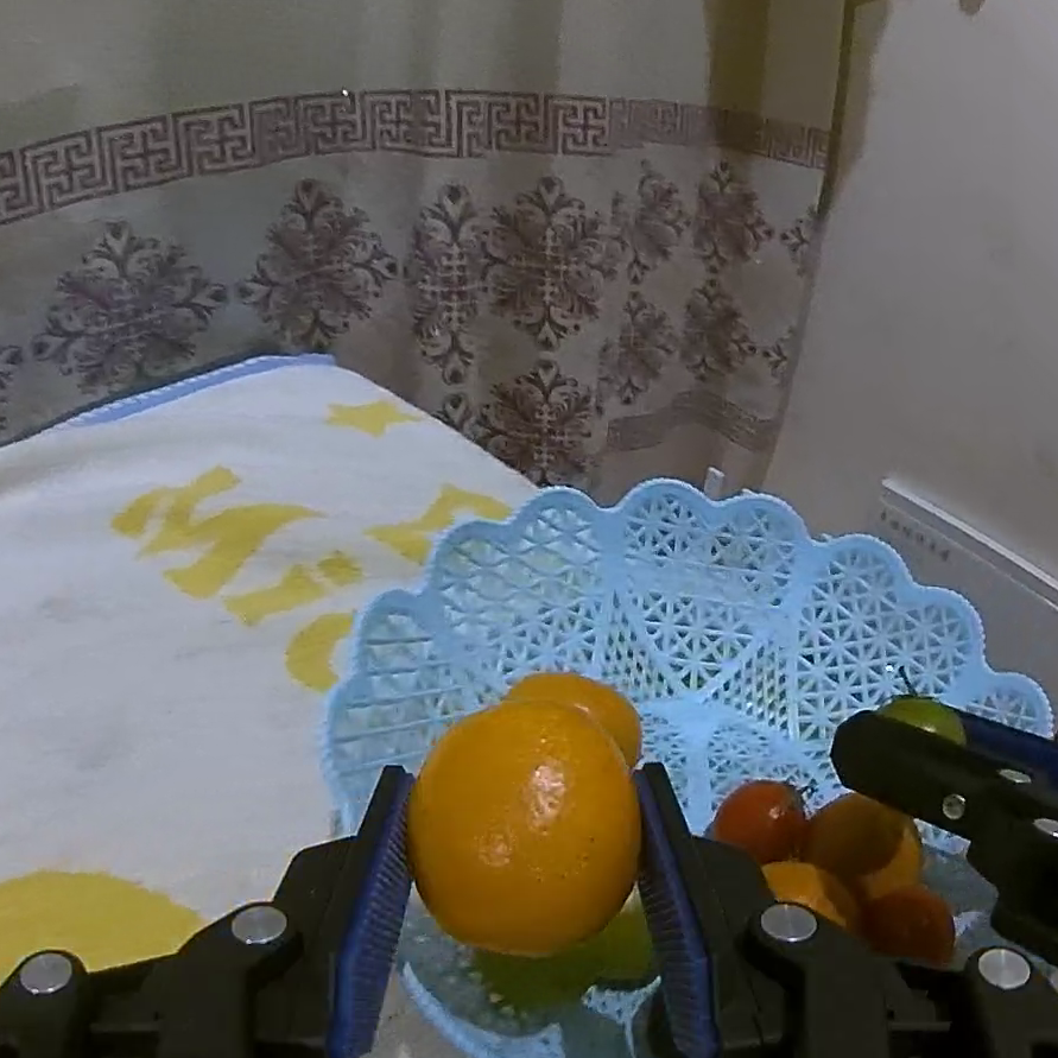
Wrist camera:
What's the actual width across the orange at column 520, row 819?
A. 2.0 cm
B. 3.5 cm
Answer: B
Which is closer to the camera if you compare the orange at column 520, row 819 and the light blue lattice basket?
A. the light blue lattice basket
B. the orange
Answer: B
